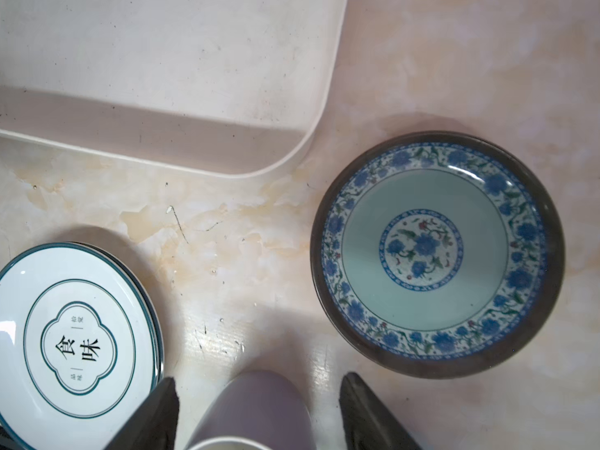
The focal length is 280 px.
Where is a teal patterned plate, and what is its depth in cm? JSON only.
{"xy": [438, 245], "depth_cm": 19.3}
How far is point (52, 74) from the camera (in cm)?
26.1
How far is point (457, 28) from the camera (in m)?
0.20
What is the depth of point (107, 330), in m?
0.25
